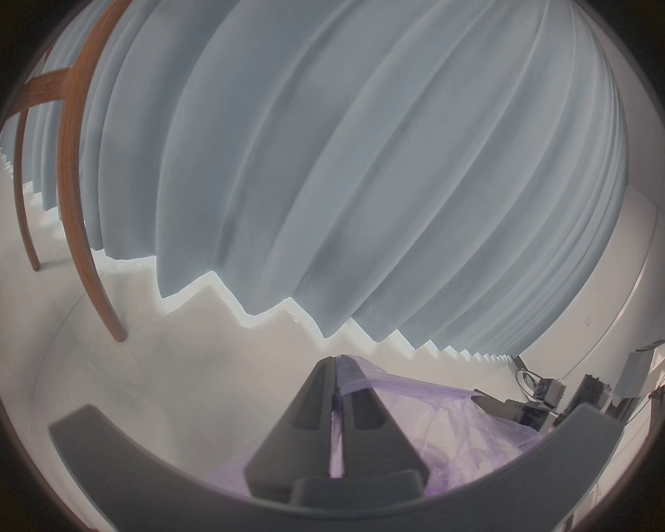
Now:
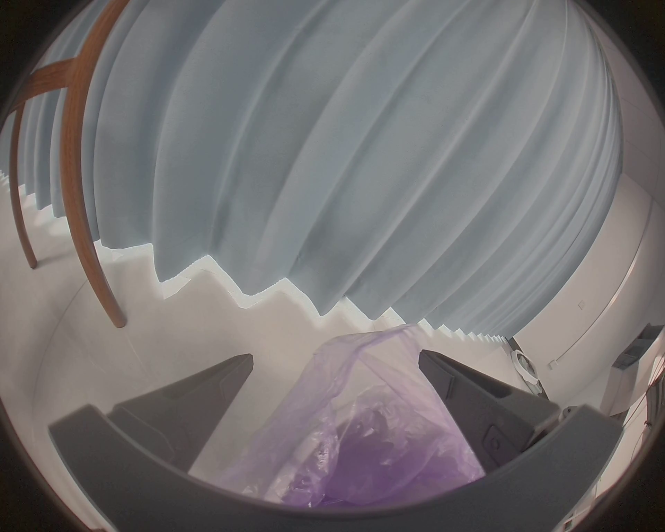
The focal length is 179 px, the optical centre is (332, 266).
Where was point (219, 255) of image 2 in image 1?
[224, 272]
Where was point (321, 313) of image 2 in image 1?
[325, 334]
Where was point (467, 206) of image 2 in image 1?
[478, 229]
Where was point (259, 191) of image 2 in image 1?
[266, 210]
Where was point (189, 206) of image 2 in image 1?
[194, 222]
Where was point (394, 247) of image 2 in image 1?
[403, 270]
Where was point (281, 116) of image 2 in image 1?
[291, 134]
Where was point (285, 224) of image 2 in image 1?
[291, 245]
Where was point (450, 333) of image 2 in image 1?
[455, 354]
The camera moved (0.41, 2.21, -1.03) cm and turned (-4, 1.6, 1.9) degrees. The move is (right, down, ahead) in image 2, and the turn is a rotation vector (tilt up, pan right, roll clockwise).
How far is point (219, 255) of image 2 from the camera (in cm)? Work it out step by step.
Same point in image 1: (224, 272)
Lens distortion: too large to triangulate
Estimated depth ≈ 39.1 cm
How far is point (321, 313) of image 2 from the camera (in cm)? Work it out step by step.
Same point in image 1: (325, 334)
Lens distortion: small
Corrected for the turn = (325, 334) rotated by (4, -1.6, -1.9) degrees = (322, 320)
Shift in y = 320 − 313 = 7 px, too small to triangulate
Estimated depth ≈ 47.8 cm
